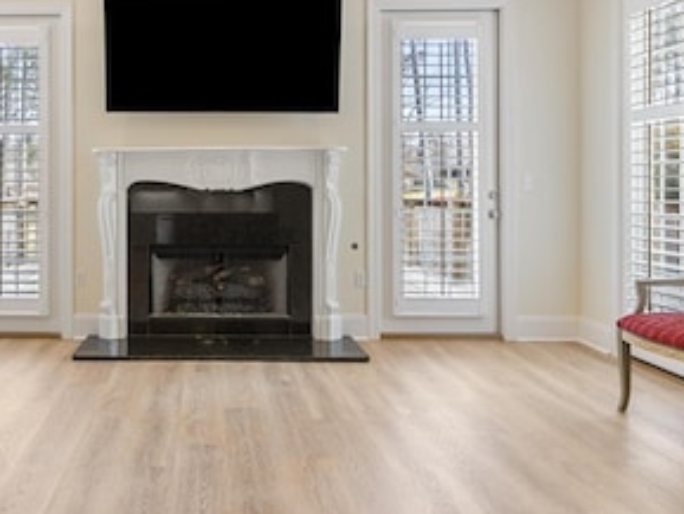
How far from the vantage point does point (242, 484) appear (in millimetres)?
2962

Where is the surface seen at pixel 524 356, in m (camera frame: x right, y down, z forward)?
(1.15, 0.64, 5.49)

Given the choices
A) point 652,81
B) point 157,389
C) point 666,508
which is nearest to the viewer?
point 666,508

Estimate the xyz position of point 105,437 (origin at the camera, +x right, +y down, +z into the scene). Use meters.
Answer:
(-1.07, 0.81, 3.40)

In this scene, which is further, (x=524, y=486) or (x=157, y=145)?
(x=157, y=145)

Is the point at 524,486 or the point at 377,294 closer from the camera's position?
the point at 524,486

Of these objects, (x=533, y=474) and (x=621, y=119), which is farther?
(x=621, y=119)

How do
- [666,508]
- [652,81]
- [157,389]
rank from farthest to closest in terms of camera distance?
[652,81], [157,389], [666,508]

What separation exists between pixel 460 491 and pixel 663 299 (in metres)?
2.57

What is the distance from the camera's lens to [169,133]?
551 cm

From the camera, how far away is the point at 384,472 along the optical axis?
3191 millimetres

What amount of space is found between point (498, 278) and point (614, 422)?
209 centimetres

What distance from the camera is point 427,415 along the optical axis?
4023mm

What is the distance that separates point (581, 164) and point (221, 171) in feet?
8.48

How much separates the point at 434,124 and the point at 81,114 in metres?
2.60

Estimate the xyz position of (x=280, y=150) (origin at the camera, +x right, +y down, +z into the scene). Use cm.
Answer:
(-46, -77, 550)

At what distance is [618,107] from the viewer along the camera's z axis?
5421mm

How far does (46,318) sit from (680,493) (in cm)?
411

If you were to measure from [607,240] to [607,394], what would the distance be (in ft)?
4.62

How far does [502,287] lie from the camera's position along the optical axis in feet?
19.8

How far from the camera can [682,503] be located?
3092 millimetres

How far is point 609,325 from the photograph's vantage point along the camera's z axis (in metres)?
5.68

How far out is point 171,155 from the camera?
5382mm
